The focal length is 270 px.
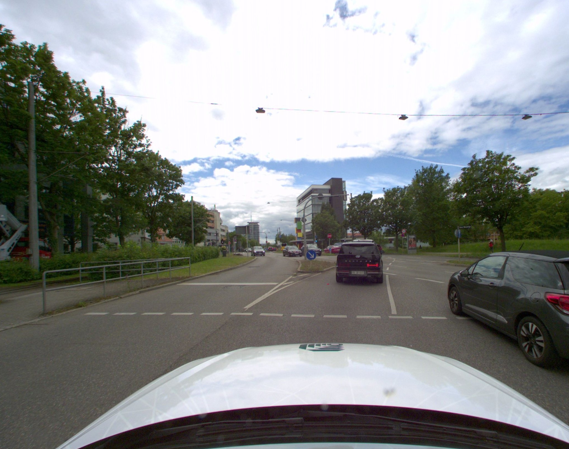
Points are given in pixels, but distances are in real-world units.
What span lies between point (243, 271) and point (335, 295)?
9936mm

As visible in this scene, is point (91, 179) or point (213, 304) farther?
point (91, 179)

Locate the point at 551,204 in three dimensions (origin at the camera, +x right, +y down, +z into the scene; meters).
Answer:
(55.27, -4.23, 49.42)

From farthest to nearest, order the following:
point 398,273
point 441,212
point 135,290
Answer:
point 441,212, point 398,273, point 135,290

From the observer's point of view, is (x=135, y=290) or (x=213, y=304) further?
(x=135, y=290)

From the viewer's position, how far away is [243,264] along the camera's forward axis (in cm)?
2111

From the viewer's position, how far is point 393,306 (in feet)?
21.2

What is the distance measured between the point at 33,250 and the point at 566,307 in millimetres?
21578

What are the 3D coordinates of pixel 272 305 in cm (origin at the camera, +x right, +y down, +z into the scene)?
(-28, 215, 714)

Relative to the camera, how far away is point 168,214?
37030mm

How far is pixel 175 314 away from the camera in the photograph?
6648mm

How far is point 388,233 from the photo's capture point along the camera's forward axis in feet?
130

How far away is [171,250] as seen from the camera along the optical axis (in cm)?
1993

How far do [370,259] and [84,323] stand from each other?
26.6 ft

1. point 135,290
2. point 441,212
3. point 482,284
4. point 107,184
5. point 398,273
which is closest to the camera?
point 482,284

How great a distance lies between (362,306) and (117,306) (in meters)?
6.69

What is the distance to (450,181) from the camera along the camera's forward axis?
39.8 m

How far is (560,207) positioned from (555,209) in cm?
523

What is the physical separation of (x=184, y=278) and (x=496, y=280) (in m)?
12.3

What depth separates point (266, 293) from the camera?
901 cm

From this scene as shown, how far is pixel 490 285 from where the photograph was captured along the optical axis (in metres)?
4.03

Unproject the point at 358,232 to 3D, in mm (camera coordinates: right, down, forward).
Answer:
(12832, 1341, 44561)
